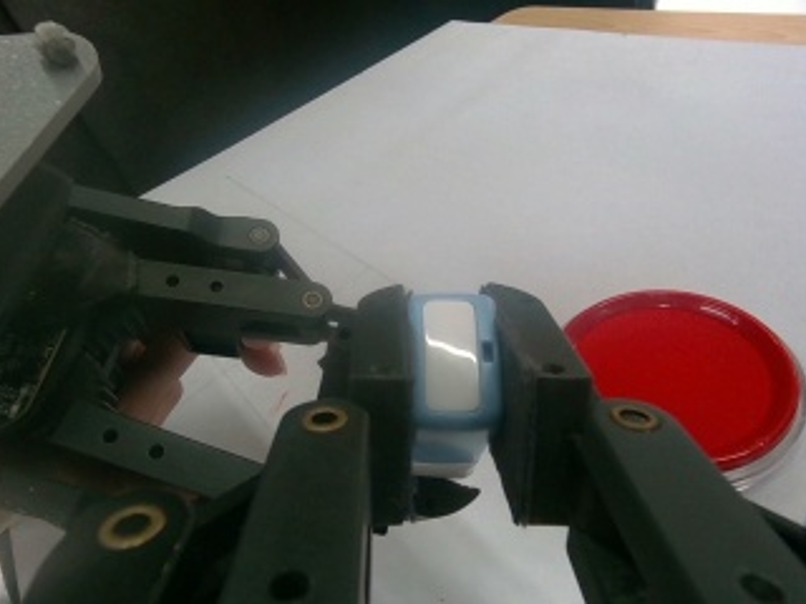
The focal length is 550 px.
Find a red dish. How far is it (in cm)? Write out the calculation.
Position in the image: (681, 371)
Opposite edges: (602, 302), (795, 435)
Size in the image = sqrt((795 - 602)^2 + (435 - 302)^2) = 234 px
Real size ≈ 7.4 cm
Distance = focal length * real size / size in the image = 550 * 7.4 / 234 = 17.4 cm
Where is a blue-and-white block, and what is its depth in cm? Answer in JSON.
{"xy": [449, 356], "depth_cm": 8.8}
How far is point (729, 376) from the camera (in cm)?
17.6
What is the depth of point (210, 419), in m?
0.245
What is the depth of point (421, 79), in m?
0.462
